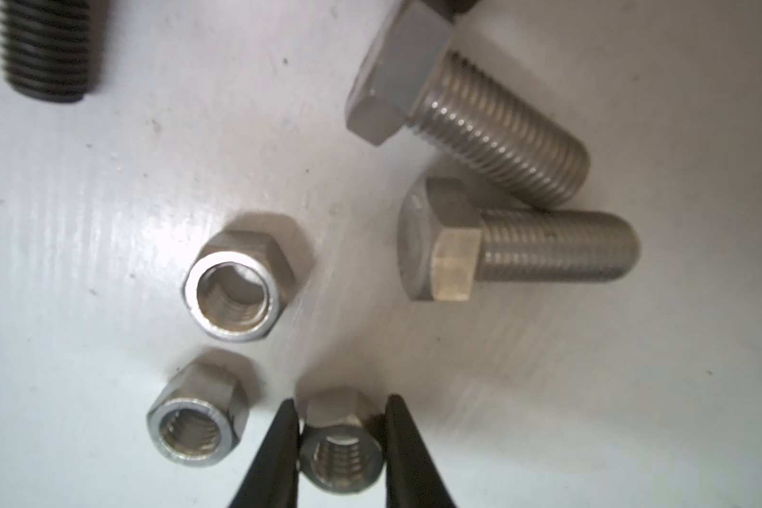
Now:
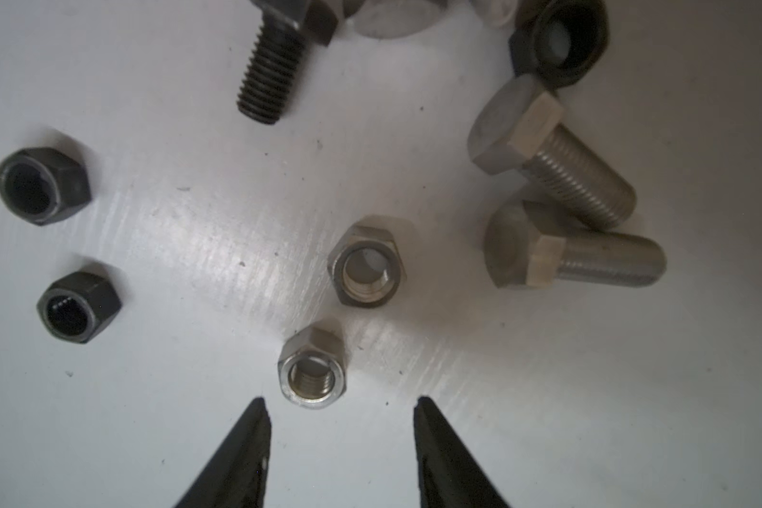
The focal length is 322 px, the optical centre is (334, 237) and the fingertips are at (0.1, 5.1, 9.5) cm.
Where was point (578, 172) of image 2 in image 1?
[497, 128]
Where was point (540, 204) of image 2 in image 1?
[454, 182]
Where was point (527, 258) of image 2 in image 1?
[430, 262]
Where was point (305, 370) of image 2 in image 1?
[187, 418]
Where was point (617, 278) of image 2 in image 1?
[571, 274]
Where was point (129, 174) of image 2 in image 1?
out of view
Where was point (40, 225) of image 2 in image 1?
out of view
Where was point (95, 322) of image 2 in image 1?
out of view
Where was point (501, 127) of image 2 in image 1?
[366, 70]
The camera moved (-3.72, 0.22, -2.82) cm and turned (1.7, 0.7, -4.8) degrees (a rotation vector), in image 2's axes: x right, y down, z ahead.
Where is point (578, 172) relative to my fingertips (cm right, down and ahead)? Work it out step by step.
Same point in image 1: (497, 128)
Lens distortion: small
Without the rotation = (497, 128) rotated by (-1.7, -0.7, 4.8) degrees = (499, 153)
Shift in x = 499 − 578 = -79 px
Pixels from centre = 499 − 334 = 165 px
Depth = (focal length × move right − pixels from centre × move ahead) / shift = (322 × (-3.72) − 165 × (-2.82)) / (-79) = (-1197.84 − (-465.3)) / (-79) = -732.54 / (-79) = 9.3 cm
Right of the camera = (x − centre x) × depth / focal length = (578 − 334) × 9.3 / 322 = 7.0 cm
Down from the camera = (y − centre y) × depth / focal length = (172 − 237) × 9.3 / 322 = -1.9 cm
From the fingertips = (right, down, depth) − fingertips = (7.0, -1.9, 9.3) − (0.1, 5.1, 9.5) = (6.9, -7.0, -0.2) cm
If I closed now, would that point be between the fingertips? no
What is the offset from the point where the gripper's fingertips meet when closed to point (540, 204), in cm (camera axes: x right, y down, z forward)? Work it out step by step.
Same point in image 1: (454, 182)
Lens distortion: small
Without the rotation = (454, 182) rotated by (-1.7, -0.7, 4.8) degrees = (453, 202)
Shift in x = 453 − 540 = -87 px
Pixels from centre = 453 − 334 = 119 px
Depth = (focal length × move right − pixels from centre × move ahead) / shift = (322 × (-3.72) − 119 × (-2.82)) / (-87) = (-1197.84 − (-335.58)) / (-87) = -862.26 / (-87) = 9.9 cm
Right of the camera = (x − centre x) × depth / focal length = (540 − 334) × 9.9 / 322 = 6.3 cm
Down from the camera = (y − centre y) × depth / focal length = (204 − 237) × 9.9 / 322 = -1.0 cm
From the fingertips = (right, down, depth) − fingertips = (6.3, -1.0, 9.9) − (0.1, 5.1, 9.5) = (6.2, -6.1, 0.4) cm
If I closed now, would that point be between the fingertips? no
